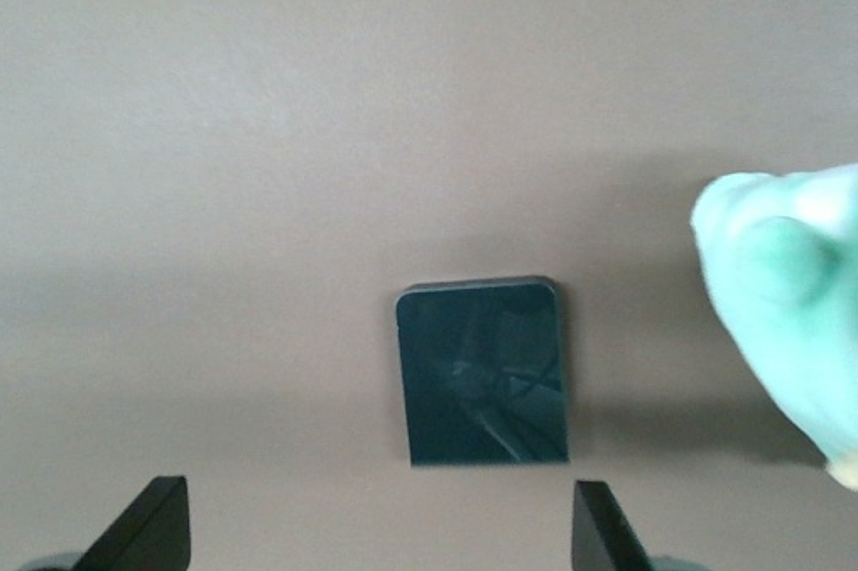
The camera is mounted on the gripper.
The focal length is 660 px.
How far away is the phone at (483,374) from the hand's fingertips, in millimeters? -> ~132 mm
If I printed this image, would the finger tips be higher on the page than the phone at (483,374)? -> no
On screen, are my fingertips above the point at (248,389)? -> no
